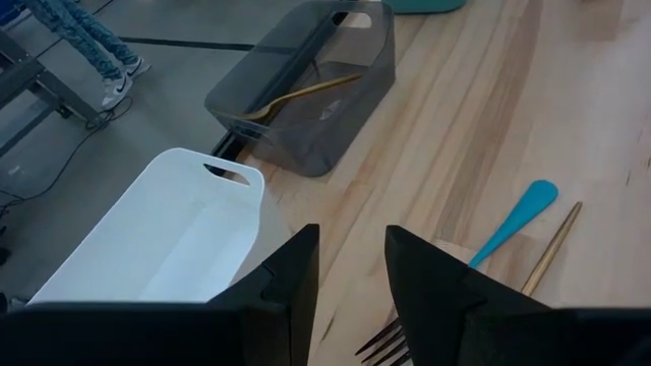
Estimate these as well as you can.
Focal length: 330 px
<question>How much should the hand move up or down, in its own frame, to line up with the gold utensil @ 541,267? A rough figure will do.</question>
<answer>8 centimeters down</answer>
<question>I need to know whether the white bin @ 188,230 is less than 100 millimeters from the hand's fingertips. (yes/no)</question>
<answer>no</answer>
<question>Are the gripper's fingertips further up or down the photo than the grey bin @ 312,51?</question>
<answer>down</answer>
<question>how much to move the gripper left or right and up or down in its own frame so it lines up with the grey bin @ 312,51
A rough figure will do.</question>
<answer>3 centimeters to the left / 8 centimeters up</answer>
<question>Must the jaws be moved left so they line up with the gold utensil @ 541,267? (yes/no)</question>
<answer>no</answer>
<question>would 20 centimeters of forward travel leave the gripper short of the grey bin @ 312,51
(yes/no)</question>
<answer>yes</answer>
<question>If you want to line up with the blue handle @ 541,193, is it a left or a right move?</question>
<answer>right</answer>
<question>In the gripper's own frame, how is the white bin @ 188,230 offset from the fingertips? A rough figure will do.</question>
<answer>16 centimeters to the left / 11 centimeters down / 21 centimeters forward</answer>
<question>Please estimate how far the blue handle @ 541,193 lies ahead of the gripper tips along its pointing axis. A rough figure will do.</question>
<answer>15 centimeters</answer>
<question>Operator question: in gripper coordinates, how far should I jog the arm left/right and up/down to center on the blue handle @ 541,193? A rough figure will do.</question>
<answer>16 centimeters to the right / 4 centimeters down</answer>
